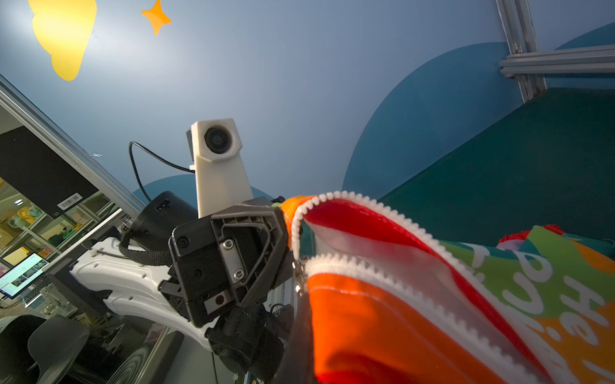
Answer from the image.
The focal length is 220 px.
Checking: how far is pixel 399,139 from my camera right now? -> 59.0 cm.
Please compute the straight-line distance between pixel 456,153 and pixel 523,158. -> 14.4 cm.
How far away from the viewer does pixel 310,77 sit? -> 53.0 cm.
